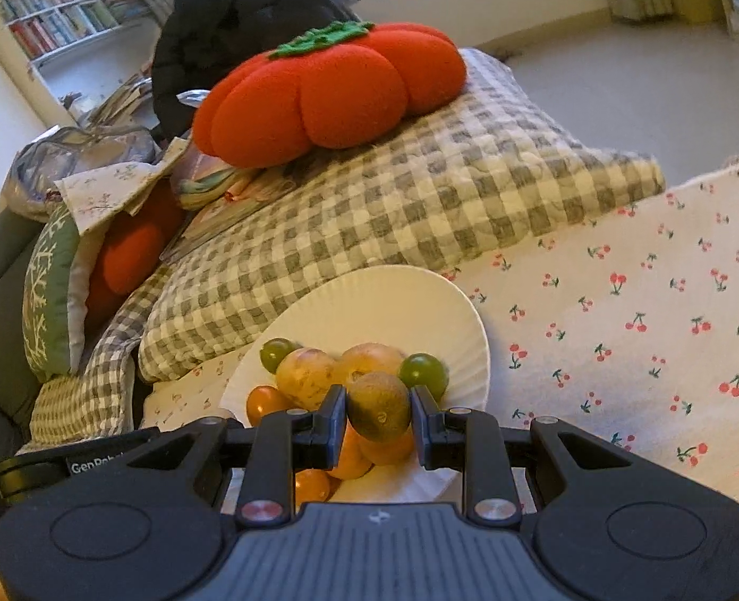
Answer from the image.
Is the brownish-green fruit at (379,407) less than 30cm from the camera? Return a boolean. true
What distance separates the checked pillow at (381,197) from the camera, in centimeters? 33.4cm
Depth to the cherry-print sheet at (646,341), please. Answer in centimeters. 19.4cm
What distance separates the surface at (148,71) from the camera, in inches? 64.0in
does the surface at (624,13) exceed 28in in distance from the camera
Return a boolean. true
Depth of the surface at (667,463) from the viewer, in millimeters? 145mm
